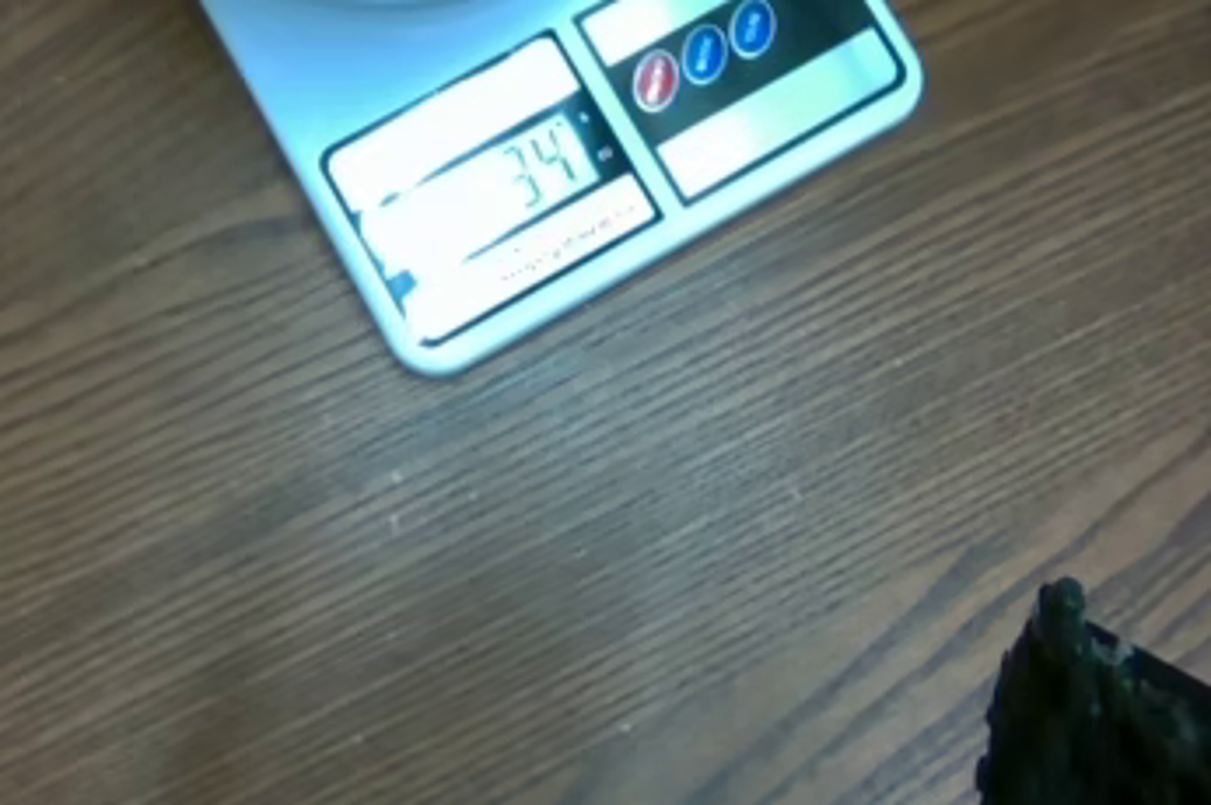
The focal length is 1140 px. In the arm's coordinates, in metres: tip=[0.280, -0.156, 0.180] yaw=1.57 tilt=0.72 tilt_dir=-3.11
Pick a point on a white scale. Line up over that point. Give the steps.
White scale: at (551, 78)
Spot straight below the gripper: (492, 607)
Gap right in the image ≈ 0.015 m
Gap up in the image ≈ 0.127 m
Image right, in the arm's axes = (cos(yaw), sin(yaw)) = (cos(1.57), sin(1.57)) = (0.001, 1.000)
Image up, in the arm's axes = (-sin(yaw), cos(yaw)) = (-1.000, 0.001)
Move = gap right * image right + gap up * image up = 0.015 * (0.001, 1.000) + 0.127 * (-1.000, 0.001) = (-0.127, 0.015) m
Target = tip + move = (0.280, -0.156) + (-0.127, 0.015) = (0.153, -0.141) m
Length of the move = sqrt((-0.127)^2 + 0.015^2) = 0.128 m
Already lined up (within 0.02 m)? 0.128 >= 0.02, so no
